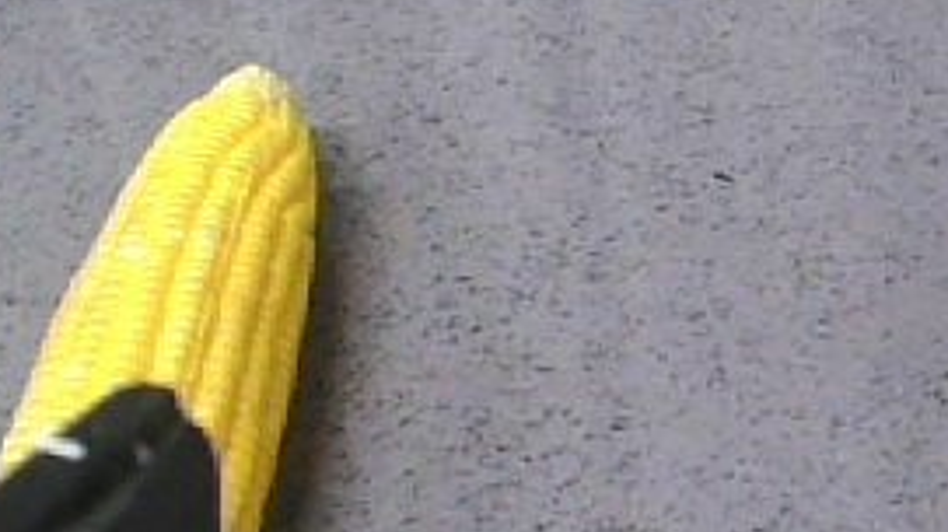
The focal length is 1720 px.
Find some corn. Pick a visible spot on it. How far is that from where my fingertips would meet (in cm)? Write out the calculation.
Where the fingertips would meet: at (768, 495), depth ≈ 11.7 cm
Corn: at (187, 299), depth ≈ 34.6 cm
Ahead = object depth − fingertip depth = 34.6 − 11.7 = 22.9 cm
Right of the fingertips ≈ -11.1 cm
Down from the fingertips ≈ 2.4 cm
Distance = √(ahead² + right² + down²) = √(22.9² + (-11.1)² + 2.4²) = 25.6 cm
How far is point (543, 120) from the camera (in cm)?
47.0
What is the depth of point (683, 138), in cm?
45.8
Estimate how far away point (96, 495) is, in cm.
9.6
